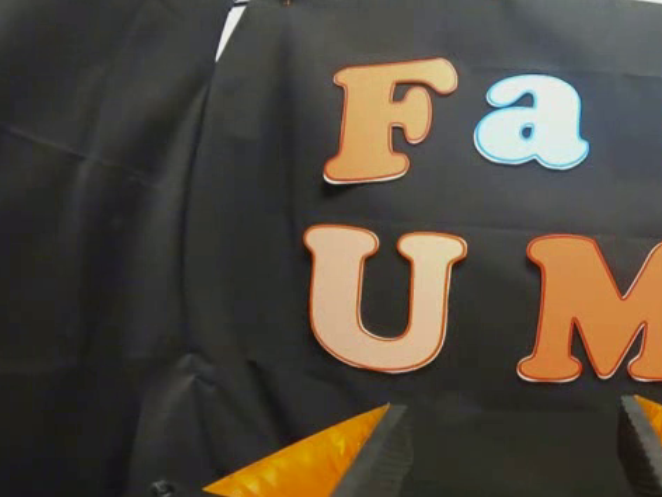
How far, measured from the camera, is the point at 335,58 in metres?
1.008

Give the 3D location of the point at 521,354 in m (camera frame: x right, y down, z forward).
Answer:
(0.322, 0.222, 0.725)

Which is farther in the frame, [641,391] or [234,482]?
[641,391]

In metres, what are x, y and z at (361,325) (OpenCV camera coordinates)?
(0.050, 0.161, 0.831)

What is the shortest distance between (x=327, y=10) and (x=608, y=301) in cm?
107.1

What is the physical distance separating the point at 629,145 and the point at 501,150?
0.865ft

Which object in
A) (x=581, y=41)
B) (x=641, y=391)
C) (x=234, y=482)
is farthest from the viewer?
(x=581, y=41)

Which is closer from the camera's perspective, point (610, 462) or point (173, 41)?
point (610, 462)

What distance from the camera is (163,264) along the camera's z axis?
889mm

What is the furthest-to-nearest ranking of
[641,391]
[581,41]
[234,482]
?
[581,41] → [641,391] → [234,482]

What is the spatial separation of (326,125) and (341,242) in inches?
11.78

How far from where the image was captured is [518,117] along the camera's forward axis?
0.811 metres

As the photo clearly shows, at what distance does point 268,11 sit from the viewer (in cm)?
111.4

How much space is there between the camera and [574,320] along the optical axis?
694mm

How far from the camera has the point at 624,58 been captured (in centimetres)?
75.6

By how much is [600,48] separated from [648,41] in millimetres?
133

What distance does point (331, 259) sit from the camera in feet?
2.845

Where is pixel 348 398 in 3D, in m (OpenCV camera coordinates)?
(0.015, 0.328, 0.841)

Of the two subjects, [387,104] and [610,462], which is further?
[387,104]

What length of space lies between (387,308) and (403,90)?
531 mm

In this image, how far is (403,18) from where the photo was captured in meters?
0.990

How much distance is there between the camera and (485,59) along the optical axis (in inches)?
34.54

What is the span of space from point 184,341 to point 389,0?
1061 mm
